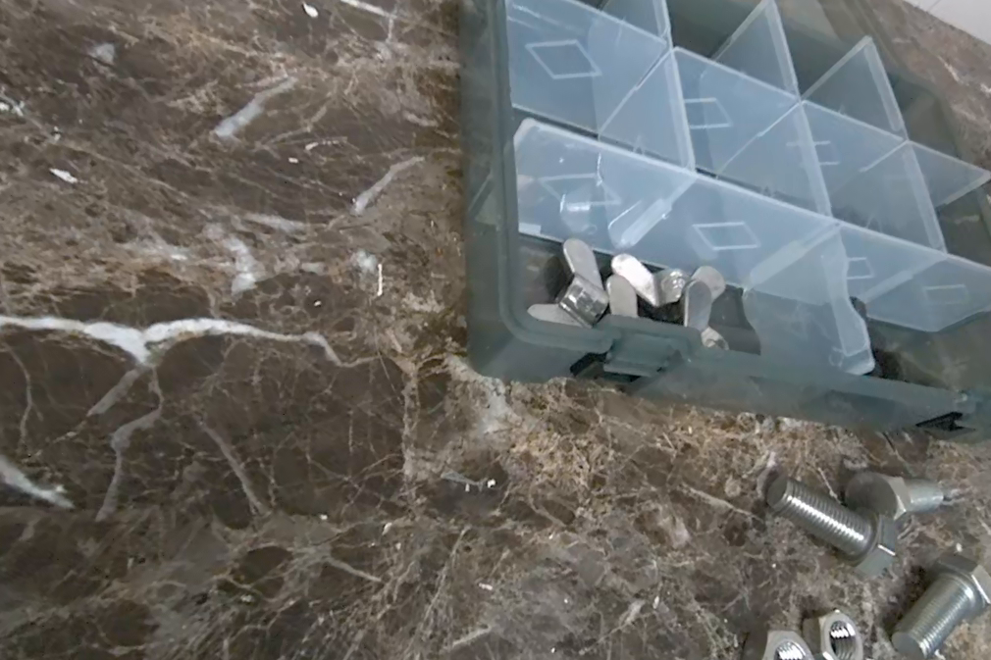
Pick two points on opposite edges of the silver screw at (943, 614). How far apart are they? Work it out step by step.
Actual size ≈ 4.8 cm
Edges: (917, 656), (976, 563)
Apparent size = √((976 - 917)² + (656 - 563)²) = 110 px
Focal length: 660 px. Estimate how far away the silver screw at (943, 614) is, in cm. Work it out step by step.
Depth = focal length × actual size / apparent size = 660 × 4.8 / 110 = 28.8 cm
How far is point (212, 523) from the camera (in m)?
0.19
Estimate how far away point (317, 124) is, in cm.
25.6
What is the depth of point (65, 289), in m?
0.20
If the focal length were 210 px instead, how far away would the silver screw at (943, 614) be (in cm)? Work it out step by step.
Depth = focal length × actual size / apparent size = 210 × 4.8 / 110 = 9.2 cm
